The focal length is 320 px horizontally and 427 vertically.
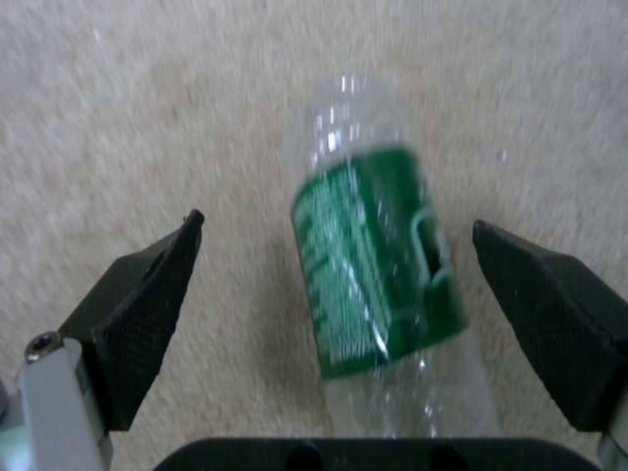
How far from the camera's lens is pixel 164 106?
7.03 inches

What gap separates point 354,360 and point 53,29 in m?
0.242

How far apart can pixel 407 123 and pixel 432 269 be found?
0.292 feet

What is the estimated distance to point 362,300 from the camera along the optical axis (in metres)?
0.096

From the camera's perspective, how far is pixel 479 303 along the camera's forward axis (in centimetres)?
14.0

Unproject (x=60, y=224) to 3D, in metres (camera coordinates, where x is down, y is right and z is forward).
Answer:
(-0.005, -0.130, 0.162)

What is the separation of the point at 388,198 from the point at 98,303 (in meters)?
0.082

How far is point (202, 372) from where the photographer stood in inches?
5.46

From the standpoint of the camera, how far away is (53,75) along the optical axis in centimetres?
19.0

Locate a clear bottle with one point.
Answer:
[380, 267]

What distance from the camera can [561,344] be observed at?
79 mm

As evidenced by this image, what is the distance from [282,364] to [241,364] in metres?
0.018

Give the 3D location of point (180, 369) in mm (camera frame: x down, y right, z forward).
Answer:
(43, -59, 140)

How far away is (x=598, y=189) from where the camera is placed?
0.151 metres

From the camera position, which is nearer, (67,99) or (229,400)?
(229,400)

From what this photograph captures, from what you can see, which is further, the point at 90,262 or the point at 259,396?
the point at 90,262

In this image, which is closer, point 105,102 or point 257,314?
point 257,314

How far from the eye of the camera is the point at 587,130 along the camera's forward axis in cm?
16.0
